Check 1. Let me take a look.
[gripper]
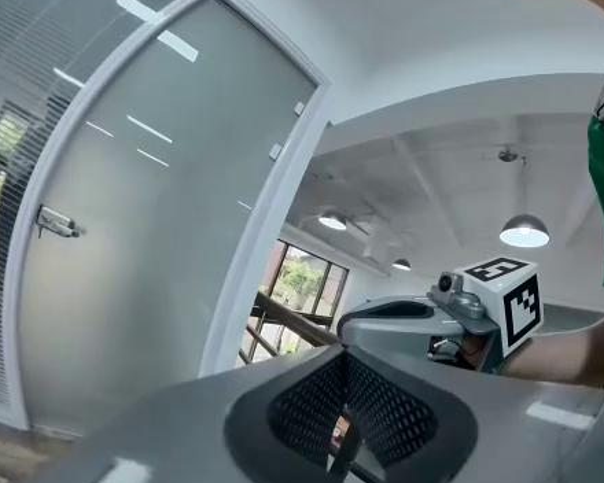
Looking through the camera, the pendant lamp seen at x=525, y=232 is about 1286 millimeters away.
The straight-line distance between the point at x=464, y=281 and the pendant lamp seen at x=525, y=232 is 2260 millimeters.
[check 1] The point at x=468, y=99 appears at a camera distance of 711 millimeters.
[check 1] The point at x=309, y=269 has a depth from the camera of 5355 millimeters.
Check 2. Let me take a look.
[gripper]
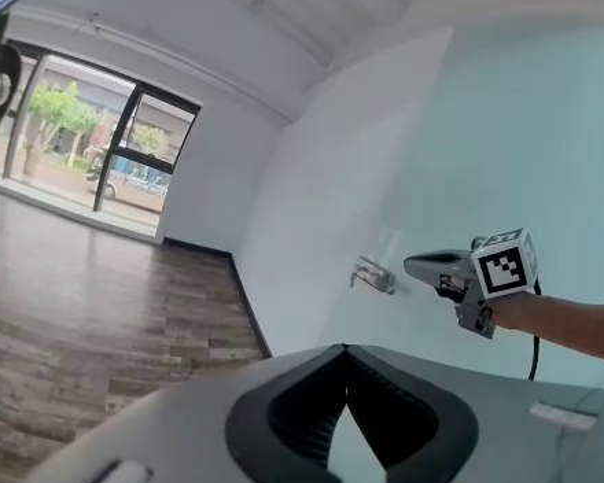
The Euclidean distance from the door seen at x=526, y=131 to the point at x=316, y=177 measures 1296 millimeters.
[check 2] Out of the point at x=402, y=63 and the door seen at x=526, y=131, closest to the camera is the door seen at x=526, y=131.
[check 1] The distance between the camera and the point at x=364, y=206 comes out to 4440 millimeters.
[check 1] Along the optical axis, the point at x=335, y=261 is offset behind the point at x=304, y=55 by 4403 millimeters.
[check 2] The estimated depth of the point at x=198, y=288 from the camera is 1979 millimeters.
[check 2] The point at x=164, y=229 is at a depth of 2471 millimeters.
